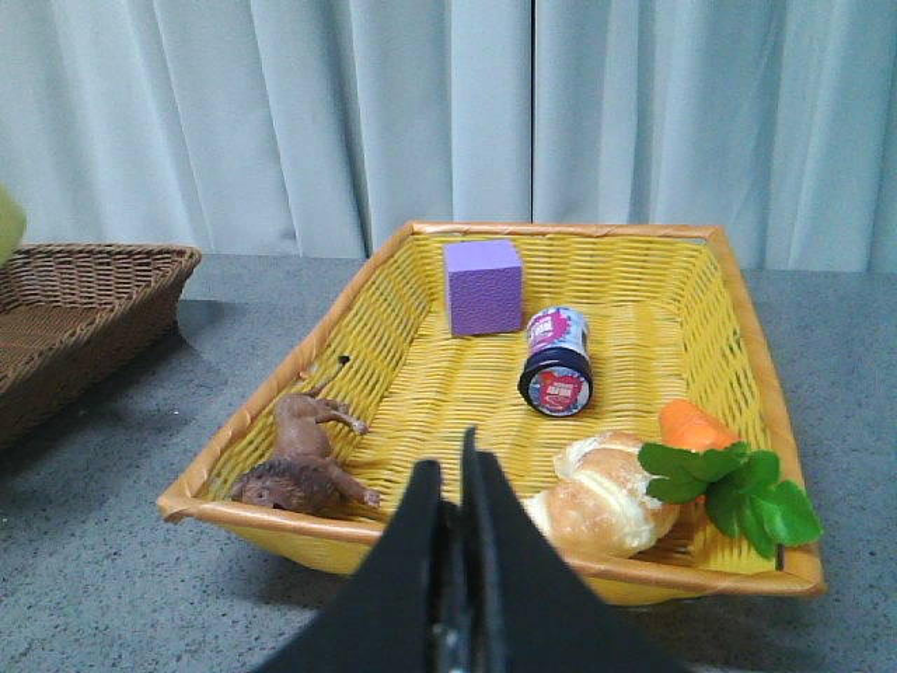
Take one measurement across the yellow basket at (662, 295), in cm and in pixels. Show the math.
Physical size ≈ 33.3 cm
Edge pixels: (221, 429), (759, 323)
Size in pixels = √((759 − 221)² + (429 − 323)²) = 548 px
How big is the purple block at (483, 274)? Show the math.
Physical size ≈ 7.8 cm
Edge pixels: (482, 242), (485, 333)
Size in pixels = √((485 − 482)² + (333 − 242)²) = 91 px
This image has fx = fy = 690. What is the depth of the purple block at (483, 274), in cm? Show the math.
Distance from the camera = focal length × physical size ÷ size in pixels = 690 × 7.8 ÷ 91 = 59.1 cm
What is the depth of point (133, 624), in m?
0.345
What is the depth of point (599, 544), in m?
0.318
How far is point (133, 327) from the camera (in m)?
0.572
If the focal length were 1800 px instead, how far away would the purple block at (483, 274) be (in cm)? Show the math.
Distance from the camera = focal length × physical size ÷ size in pixels = 1800 × 7.8 ÷ 91 = 154.3 cm
